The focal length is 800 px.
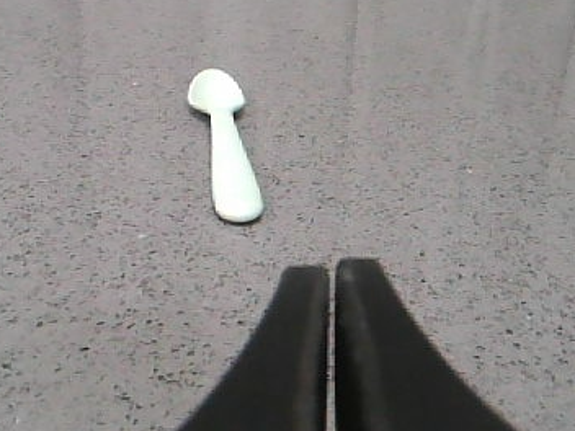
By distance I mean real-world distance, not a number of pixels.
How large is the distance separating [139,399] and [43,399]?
1.15 inches

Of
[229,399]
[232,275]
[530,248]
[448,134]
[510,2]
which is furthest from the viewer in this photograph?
[510,2]

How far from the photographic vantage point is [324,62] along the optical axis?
562 mm

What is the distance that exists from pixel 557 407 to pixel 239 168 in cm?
18.1

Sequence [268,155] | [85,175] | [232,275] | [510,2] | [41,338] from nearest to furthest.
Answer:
[41,338]
[232,275]
[85,175]
[268,155]
[510,2]

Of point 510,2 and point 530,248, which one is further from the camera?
point 510,2

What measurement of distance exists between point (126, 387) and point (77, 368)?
0.019 meters

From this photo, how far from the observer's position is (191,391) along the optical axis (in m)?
0.275

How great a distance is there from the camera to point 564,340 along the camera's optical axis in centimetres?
31.1

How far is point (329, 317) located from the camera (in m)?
0.104

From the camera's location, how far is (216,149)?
0.408m

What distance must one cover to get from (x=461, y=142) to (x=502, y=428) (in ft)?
1.292

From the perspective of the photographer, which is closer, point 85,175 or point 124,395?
point 124,395

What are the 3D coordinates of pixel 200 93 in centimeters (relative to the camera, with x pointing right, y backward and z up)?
(-5.0, -46.5, 7.0)

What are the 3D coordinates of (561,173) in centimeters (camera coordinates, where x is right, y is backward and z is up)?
(14.8, -43.4, 2.2)

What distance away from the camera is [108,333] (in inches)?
11.68

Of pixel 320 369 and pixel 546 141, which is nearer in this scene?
pixel 320 369

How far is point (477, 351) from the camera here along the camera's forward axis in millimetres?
302

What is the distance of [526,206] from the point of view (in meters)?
0.399

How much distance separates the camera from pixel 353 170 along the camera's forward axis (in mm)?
420

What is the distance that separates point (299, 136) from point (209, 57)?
0.133 metres

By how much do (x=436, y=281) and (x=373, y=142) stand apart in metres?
0.132

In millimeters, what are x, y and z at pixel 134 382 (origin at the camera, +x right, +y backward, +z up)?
(-49, -276, -54)
